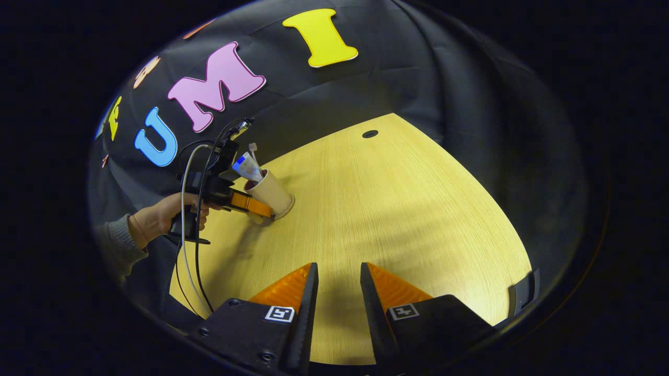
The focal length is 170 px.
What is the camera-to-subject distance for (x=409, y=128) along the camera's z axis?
42.6 centimetres

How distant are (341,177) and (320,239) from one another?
0.18 meters

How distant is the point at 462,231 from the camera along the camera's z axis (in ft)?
0.57

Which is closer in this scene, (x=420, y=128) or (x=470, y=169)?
(x=470, y=169)

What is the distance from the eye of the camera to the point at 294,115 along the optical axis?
0.54 metres

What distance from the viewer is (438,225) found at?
201 mm

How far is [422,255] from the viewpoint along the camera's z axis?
0.18 m

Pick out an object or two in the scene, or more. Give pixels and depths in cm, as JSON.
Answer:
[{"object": "coaster", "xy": [289, 207], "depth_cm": 38.3}, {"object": "bench", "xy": [397, 219], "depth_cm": 24.4}]

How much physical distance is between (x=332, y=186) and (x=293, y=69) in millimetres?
456

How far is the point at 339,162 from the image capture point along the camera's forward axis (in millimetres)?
449

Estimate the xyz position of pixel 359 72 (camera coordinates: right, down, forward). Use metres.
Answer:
(0.082, -0.461, 0.423)

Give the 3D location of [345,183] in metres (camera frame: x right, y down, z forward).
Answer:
(0.022, -0.022, 0.368)

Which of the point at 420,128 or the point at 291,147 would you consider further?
the point at 291,147

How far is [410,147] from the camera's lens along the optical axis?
14.12 inches

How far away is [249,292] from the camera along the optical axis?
24.4 cm

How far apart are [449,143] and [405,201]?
443 millimetres

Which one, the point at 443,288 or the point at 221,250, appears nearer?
the point at 443,288

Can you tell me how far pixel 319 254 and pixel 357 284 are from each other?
89 millimetres
